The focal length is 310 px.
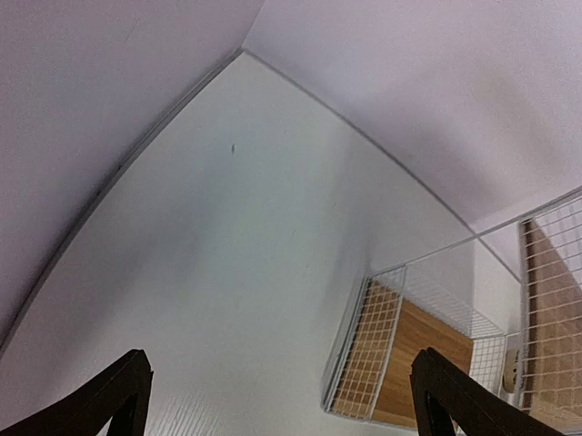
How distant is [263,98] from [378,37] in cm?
21.1

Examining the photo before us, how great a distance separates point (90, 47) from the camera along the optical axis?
161mm

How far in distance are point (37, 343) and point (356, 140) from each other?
0.555m

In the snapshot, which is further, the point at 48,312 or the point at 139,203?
the point at 139,203

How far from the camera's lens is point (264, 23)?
46.9cm

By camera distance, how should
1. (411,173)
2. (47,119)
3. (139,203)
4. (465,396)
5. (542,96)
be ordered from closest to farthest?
(465,396) < (47,119) < (139,203) < (542,96) < (411,173)

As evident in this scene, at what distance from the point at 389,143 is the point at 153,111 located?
1.415 feet

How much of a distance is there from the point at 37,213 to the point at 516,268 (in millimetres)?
994

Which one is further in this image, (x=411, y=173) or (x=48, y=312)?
(x=411, y=173)

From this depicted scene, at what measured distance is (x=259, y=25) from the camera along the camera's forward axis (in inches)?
18.70

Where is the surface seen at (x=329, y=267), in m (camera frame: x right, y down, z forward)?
(0.063, 0.073, 0.409)

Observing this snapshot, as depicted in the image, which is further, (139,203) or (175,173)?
(175,173)

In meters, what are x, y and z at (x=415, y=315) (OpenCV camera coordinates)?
(0.205, 0.159, 0.432)

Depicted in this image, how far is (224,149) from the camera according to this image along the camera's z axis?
404 millimetres

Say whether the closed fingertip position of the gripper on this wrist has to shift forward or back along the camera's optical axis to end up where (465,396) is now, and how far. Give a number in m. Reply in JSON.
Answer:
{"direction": "back", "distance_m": 0.032}

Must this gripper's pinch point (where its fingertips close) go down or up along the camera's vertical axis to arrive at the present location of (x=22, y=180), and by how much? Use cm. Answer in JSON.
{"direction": "up", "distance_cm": 7.7}

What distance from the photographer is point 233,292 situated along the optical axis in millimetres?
339

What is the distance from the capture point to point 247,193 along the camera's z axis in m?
0.395

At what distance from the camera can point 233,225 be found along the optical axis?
36.9 centimetres

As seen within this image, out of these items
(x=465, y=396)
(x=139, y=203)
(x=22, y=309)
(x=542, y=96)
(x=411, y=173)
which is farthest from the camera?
(x=411, y=173)

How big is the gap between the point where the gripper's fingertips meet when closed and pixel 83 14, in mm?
212

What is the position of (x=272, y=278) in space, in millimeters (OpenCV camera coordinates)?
(-12, 78, 366)

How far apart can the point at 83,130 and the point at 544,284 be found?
41.8 cm

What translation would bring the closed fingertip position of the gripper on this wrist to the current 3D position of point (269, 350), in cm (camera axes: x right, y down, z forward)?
(-1.5, 10.4, 23.7)

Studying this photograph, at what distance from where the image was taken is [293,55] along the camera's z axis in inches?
19.80

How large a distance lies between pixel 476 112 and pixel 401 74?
14.6 centimetres

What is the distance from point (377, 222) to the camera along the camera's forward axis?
48.1cm
